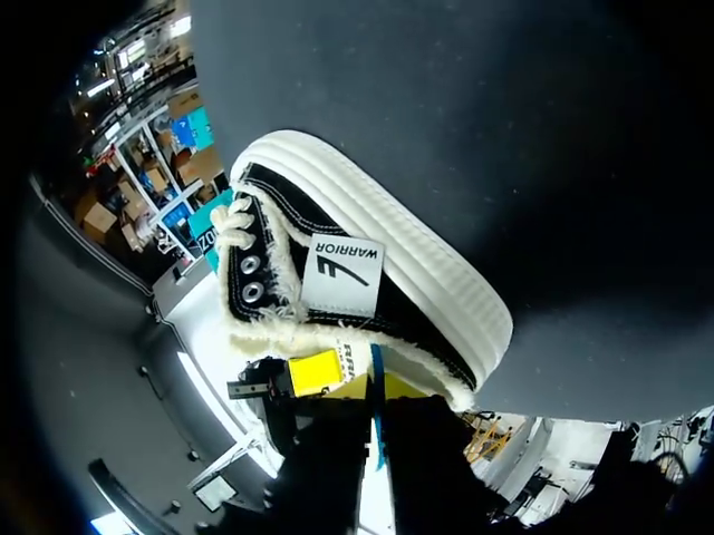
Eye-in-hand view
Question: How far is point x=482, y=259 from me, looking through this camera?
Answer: 4.0 in

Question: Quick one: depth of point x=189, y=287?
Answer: 115.2 in

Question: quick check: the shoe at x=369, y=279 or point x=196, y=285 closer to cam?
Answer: The shoe at x=369, y=279

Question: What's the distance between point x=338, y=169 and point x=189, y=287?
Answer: 159.8 in

